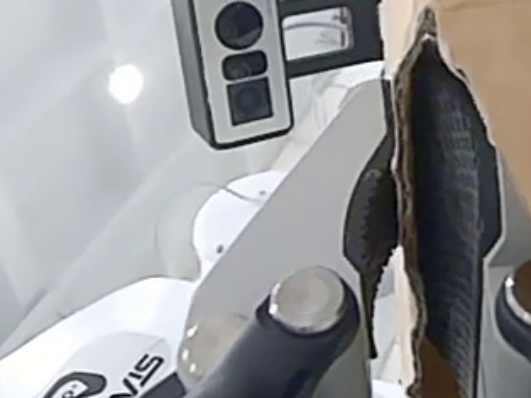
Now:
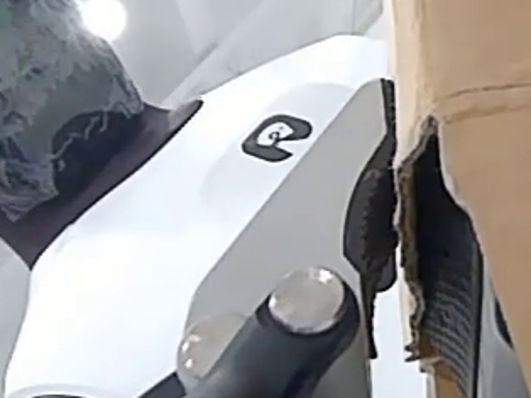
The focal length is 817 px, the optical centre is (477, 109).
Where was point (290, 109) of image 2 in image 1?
[85, 365]
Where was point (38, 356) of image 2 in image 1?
out of view
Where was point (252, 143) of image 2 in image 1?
out of view
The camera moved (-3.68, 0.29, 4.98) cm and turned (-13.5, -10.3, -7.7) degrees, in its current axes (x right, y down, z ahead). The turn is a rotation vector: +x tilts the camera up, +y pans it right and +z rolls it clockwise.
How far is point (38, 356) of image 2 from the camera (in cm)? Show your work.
In image 1: out of view, so can't triangulate
Estimated depth ≈ 39.6 cm
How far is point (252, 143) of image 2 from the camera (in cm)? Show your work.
In image 1: out of view, so can't triangulate
Estimated depth ≈ 40.5 cm
